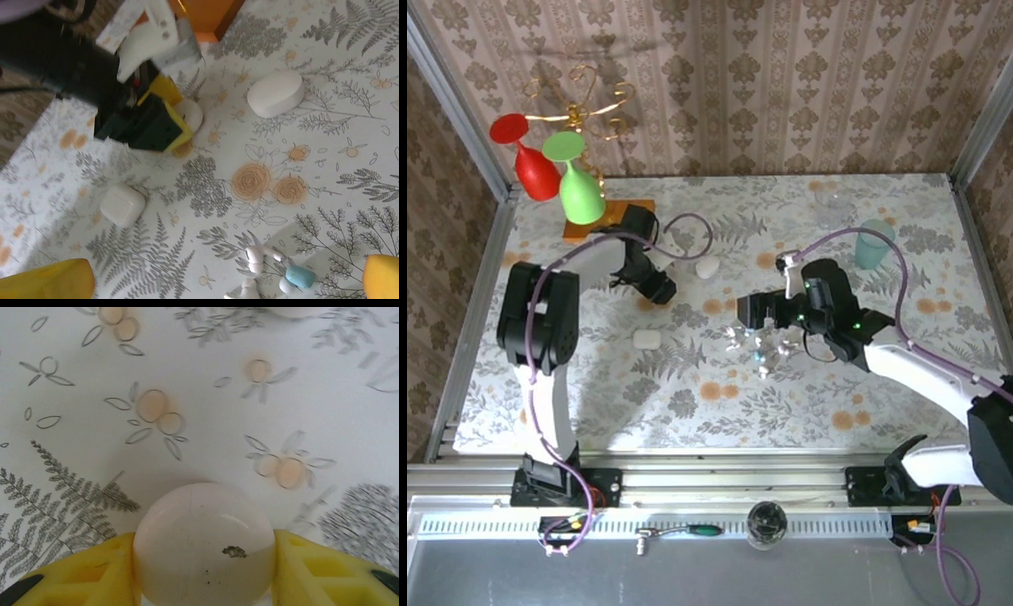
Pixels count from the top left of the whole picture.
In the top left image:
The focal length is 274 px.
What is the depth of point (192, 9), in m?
0.437
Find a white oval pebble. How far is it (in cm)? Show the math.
Pixel: (277, 94)
Edges: (250, 106), (302, 80)
Span in the image = √((302 − 250)² + (106 − 80)²) = 58 px
True span ≈ 5.7 cm
Distance from the camera = focal length × true span / span in the image = 274 × 5.7 / 58 = 26.9 cm
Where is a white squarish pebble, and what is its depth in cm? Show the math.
Pixel: (122, 204)
Edges: (111, 221), (133, 189)
Span in the image = √((133 − 111)² + (221 − 189)²) = 39 px
True span ≈ 4.4 cm
Distance from the camera = focal length × true span / span in the image = 274 × 4.4 / 39 = 30.9 cm
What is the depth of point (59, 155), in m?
0.458
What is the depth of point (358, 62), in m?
0.279
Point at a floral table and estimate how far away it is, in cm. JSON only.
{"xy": [391, 160], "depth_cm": 22.5}
